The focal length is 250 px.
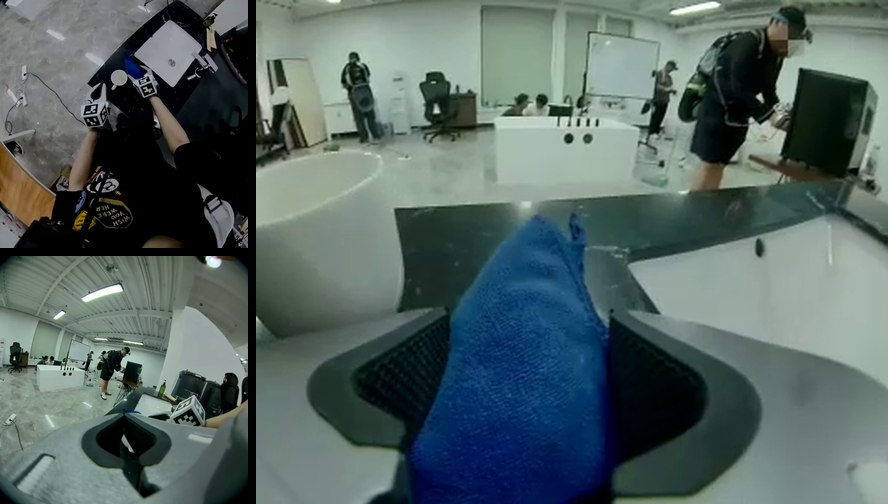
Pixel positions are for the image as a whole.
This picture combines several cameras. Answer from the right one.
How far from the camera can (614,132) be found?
229.4 centimetres

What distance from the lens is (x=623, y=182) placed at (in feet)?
8.668

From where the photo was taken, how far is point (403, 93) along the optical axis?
128.73 inches

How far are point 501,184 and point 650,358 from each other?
2.460 m

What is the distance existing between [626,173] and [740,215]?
2.552m

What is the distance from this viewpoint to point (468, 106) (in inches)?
141.98

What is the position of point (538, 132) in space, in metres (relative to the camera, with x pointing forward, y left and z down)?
(2.089, 0.287, -1.084)

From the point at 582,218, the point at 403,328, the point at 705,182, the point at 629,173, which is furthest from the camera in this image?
the point at 629,173

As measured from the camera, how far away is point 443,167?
261.2 cm

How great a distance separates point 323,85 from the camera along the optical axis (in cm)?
261.4

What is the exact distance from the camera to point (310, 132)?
8.593ft

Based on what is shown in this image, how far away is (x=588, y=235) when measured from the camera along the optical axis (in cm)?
20.4

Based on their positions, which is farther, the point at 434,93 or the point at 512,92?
the point at 512,92

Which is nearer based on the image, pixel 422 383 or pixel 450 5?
pixel 422 383

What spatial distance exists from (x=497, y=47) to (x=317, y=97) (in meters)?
3.664

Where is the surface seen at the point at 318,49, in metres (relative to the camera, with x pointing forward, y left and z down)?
(2.164, 4.618, -3.471)

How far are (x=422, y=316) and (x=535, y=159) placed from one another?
2.364 m
